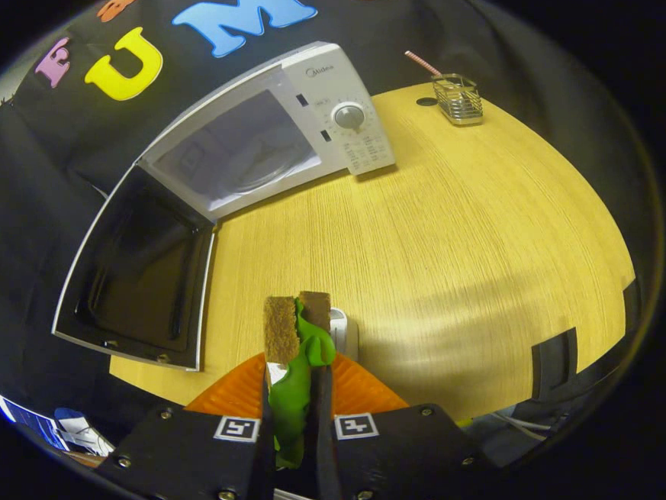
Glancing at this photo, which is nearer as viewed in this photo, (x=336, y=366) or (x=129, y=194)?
(x=336, y=366)

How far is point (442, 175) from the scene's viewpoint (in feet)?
1.153

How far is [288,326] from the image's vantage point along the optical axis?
114 millimetres

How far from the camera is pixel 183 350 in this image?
0.305 m

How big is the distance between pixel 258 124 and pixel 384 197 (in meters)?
0.233

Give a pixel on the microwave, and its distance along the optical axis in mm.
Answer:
(267, 130), 345 mm

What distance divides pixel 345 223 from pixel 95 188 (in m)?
1.156

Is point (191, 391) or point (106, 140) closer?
point (191, 391)

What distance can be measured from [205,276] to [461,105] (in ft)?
1.972

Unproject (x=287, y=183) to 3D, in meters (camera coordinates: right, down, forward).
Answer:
(-0.079, -0.137, 0.426)

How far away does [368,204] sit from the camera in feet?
1.226

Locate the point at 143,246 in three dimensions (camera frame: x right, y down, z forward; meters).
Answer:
(-0.288, -0.007, 0.302)

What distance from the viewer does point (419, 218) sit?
1.077ft

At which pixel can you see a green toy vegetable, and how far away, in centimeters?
[294, 386], 9.3 centimeters

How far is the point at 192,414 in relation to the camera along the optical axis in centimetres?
5.8

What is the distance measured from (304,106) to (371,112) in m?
0.086

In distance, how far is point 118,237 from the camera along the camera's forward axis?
0.848 ft

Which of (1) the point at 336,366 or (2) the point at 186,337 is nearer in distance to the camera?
(1) the point at 336,366

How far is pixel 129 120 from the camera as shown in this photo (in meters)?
0.533
